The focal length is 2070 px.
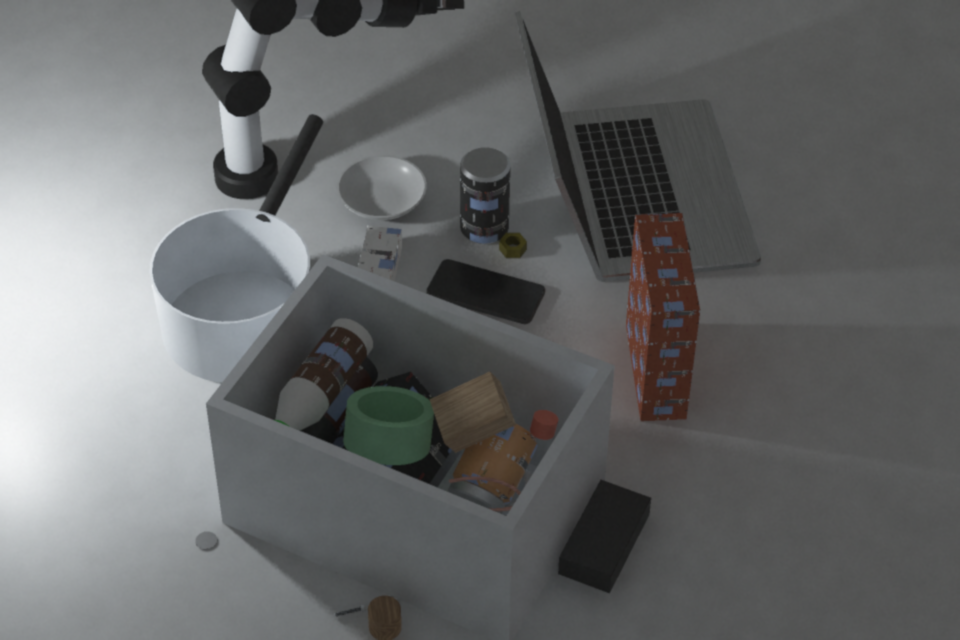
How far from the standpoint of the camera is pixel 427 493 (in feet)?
7.26

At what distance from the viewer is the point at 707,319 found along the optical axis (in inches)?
105.63

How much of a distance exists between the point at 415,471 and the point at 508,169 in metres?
0.47

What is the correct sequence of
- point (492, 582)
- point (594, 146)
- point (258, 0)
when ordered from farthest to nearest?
1. point (594, 146)
2. point (258, 0)
3. point (492, 582)

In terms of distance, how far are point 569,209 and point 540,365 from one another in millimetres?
309

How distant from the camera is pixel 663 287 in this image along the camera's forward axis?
2.44 m

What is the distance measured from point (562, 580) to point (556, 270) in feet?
1.64

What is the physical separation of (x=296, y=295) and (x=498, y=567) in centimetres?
41.2

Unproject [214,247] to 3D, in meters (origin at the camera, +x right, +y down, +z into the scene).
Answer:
(-0.345, -0.094, 2.690)

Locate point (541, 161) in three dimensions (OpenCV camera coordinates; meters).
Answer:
(0.086, -0.221, 2.882)

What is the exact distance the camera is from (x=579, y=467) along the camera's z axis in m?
2.35

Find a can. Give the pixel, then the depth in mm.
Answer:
(484, 195), 2700 mm

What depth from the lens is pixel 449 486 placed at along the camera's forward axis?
2.36 meters

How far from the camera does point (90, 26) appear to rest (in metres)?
3.07

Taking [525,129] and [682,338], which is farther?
[525,129]

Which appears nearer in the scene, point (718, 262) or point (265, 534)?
point (265, 534)

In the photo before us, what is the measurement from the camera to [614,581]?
239.5 centimetres

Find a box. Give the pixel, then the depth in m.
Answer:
(604, 536), 2.404 m

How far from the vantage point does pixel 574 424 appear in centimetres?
227.8
